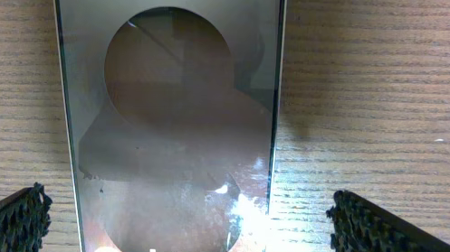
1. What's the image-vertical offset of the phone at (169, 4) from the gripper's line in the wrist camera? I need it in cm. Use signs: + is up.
5.8
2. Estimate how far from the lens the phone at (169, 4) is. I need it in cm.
10.4
